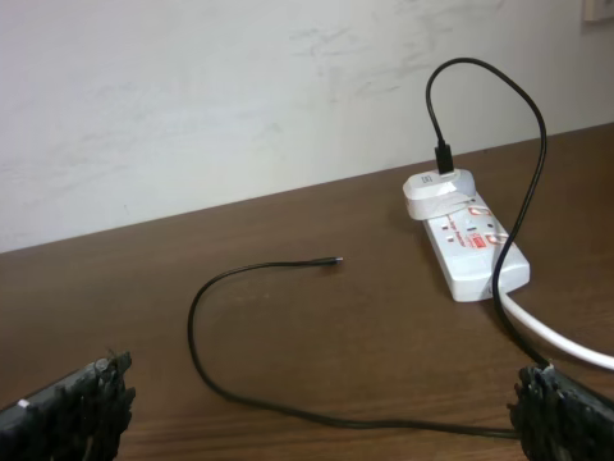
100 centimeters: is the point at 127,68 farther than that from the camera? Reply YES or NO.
NO.
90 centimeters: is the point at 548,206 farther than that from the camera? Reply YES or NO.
NO.
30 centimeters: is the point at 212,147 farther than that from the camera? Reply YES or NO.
YES.
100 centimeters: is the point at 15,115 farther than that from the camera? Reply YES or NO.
NO.
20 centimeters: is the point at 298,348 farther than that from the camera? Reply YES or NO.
YES.
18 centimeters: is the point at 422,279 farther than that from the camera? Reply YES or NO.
YES.
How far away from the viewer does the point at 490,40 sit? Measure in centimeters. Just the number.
51.5
